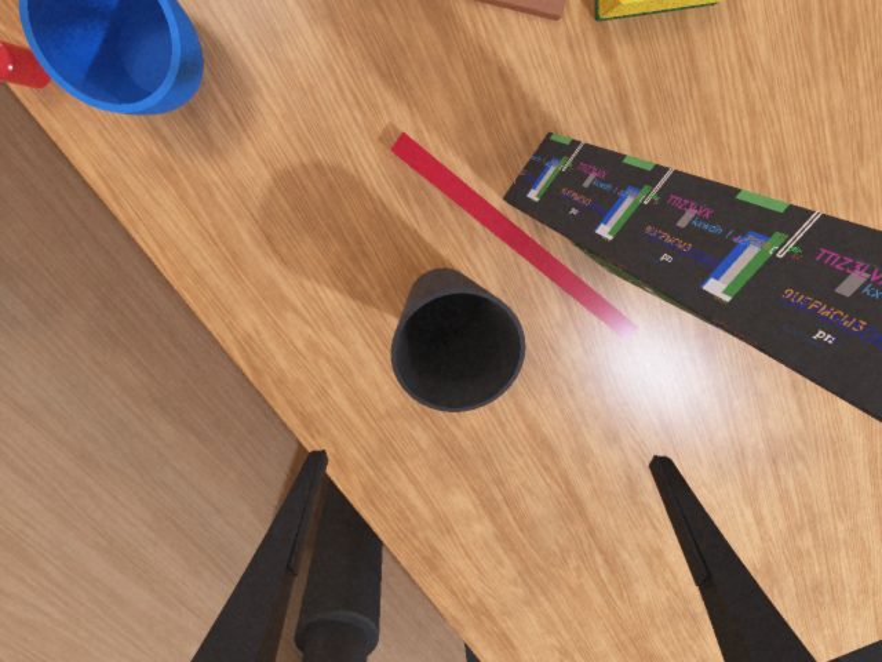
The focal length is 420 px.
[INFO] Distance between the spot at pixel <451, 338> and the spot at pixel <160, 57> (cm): 26.6 centimetres
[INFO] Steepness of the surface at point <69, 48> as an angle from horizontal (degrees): 83 deg
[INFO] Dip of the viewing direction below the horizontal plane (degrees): 68 deg
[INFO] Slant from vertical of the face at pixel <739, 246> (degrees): 22 deg
